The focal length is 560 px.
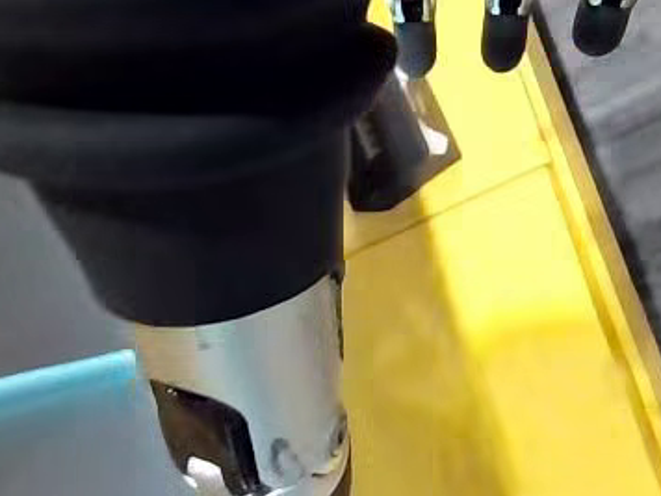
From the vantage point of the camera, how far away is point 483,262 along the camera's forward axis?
427mm

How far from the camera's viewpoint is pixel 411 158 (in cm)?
44.8

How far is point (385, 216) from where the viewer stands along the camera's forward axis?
0.492 metres

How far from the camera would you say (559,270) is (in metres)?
0.387

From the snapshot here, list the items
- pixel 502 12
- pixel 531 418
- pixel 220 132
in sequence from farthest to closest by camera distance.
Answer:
pixel 531 418, pixel 502 12, pixel 220 132

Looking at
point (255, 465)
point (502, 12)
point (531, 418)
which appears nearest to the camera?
point (255, 465)

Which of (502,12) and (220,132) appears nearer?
(220,132)

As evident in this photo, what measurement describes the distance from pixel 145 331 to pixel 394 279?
42.9 centimetres

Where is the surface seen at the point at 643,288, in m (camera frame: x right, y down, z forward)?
(0.328, 0.044, 0.556)

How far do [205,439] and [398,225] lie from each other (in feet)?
1.366

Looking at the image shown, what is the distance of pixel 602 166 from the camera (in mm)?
577

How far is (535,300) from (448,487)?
0.572 feet

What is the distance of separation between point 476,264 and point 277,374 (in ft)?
1.252

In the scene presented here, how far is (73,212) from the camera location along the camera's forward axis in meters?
0.061

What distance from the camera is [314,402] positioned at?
0.076m

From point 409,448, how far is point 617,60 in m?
0.449

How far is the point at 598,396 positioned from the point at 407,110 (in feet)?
0.856

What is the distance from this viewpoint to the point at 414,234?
47.0 cm

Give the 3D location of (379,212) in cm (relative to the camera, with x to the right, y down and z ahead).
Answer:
(4.4, -3.2, 49.4)

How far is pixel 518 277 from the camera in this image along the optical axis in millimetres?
409

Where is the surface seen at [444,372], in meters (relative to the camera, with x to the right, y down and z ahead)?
(0.094, 0.100, 0.460)

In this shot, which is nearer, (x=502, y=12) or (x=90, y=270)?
(x=90, y=270)
